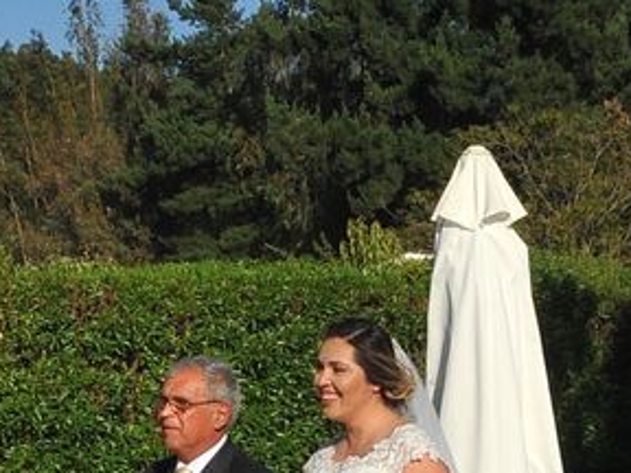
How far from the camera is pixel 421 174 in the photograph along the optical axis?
136 feet

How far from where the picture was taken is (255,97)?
1904 inches

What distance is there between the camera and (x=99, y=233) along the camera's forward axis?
49401 mm

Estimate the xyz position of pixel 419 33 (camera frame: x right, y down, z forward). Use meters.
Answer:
(2.10, -4.09, 42.38)

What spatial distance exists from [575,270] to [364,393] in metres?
17.5

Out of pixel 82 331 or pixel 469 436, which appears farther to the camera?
pixel 82 331

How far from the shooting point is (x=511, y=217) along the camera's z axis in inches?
489

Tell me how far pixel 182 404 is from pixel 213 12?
145 ft

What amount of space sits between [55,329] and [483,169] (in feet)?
23.4

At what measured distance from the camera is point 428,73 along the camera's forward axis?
41149 millimetres

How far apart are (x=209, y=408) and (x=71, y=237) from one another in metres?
47.8

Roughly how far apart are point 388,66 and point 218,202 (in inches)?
239

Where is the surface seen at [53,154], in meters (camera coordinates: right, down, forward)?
(-6.76, -2.12, 54.81)

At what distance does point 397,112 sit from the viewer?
42.1 metres

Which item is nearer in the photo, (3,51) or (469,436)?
(469,436)

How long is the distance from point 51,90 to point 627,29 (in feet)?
67.9

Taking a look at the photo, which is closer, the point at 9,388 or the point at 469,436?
the point at 469,436

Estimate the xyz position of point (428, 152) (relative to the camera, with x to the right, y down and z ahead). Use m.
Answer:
(2.20, -1.65, 40.87)

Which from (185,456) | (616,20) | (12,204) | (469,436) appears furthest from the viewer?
(12,204)

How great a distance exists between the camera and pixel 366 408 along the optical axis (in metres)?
6.07

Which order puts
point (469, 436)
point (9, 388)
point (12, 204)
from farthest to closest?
point (12, 204) > point (9, 388) > point (469, 436)

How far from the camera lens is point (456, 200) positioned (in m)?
12.3

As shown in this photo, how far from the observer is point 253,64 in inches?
1906
